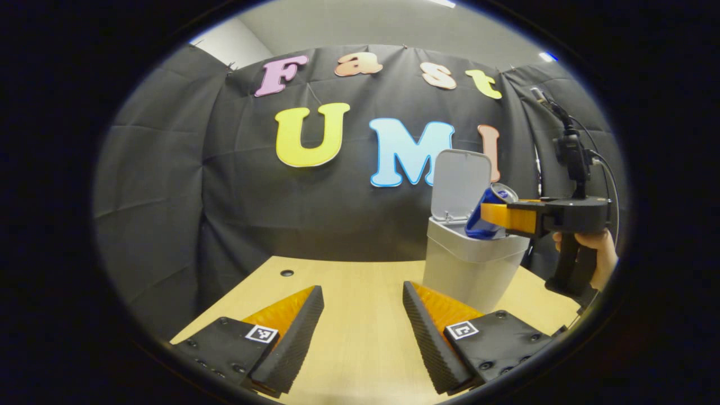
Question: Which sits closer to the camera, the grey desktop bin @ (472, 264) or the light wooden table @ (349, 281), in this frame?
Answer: the grey desktop bin

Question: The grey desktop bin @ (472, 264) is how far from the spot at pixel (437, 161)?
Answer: around 31.0 centimetres

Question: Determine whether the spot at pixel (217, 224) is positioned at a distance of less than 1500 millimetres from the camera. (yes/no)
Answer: yes

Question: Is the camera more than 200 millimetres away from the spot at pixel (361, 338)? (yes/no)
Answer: yes

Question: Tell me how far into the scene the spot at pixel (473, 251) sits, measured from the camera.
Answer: around 26.2 centimetres

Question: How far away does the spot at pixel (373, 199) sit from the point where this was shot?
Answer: around 75.8 centimetres

